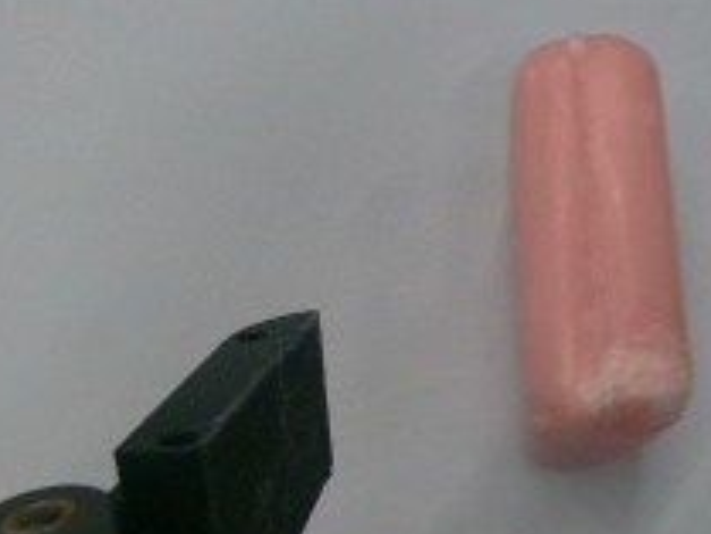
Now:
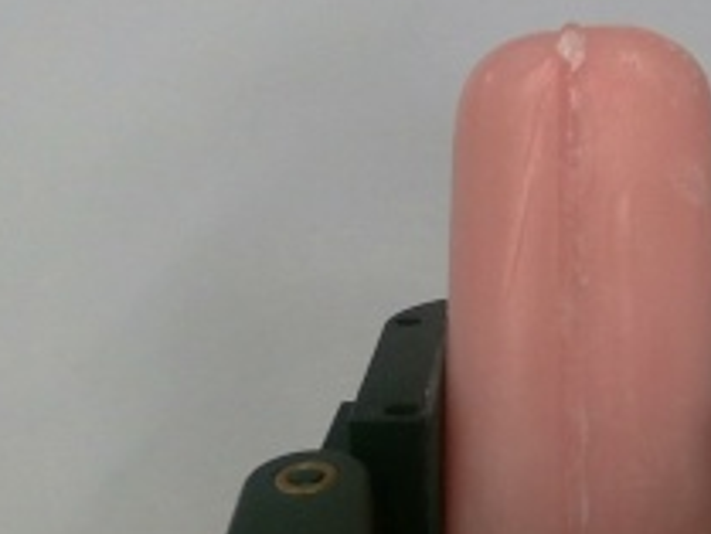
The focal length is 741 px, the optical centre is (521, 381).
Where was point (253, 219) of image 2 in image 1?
[116, 253]
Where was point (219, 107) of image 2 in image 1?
[79, 146]
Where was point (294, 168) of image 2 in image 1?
[155, 200]
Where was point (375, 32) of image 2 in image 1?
[230, 63]
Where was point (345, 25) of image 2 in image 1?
[200, 59]
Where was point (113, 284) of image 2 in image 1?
out of view
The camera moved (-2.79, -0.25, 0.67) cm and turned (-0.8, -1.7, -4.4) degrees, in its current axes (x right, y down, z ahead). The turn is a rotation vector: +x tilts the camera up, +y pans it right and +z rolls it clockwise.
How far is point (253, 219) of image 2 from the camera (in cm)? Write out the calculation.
Same point in image 1: (116, 253)
Lens distortion: small
With the camera's turn undone = (116, 253) rotated by (0.8, 1.7, 4.4) degrees = (154, 215)
Shift in x = 154 - 253 = -99 px
Pixels from centre = 154 - 521 = -367 px
Depth = (focal length × move right - pixels from centre × move ahead) / shift = (741 × (-2.79) - (-367) × 0.67) / (-99) = (-2067.39 - (-245.89)) / (-99) = -1821.5 / (-99) = 18.4 cm
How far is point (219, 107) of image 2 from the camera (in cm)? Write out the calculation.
Same point in image 1: (79, 146)
Lens distortion: small
With the camera's turn undone = (79, 146) rotated by (0.8, 1.7, 4.4) degrees = (126, 107)
Shift in x = 126 - 219 = -93 px
Pixels from centre = 126 - 521 = -395 px
Depth = (focal length × move right - pixels from centre × move ahead) / shift = (741 × (-2.79) - (-395) × 0.67) / (-93) = (-2067.39 - (-264.65)) / (-93) = -1802.74 / (-93) = 19.4 cm
